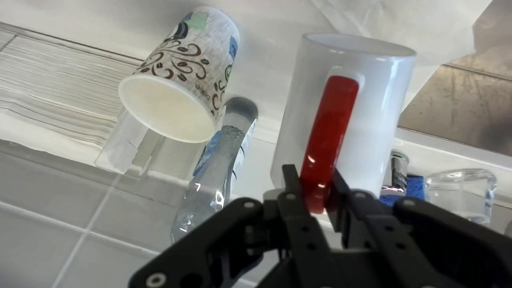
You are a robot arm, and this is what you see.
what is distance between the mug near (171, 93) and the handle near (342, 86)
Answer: about 14.1 cm
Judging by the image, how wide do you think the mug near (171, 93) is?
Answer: about 7.4 cm
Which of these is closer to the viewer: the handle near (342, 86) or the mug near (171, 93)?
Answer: the handle
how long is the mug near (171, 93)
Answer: about 12.9 cm
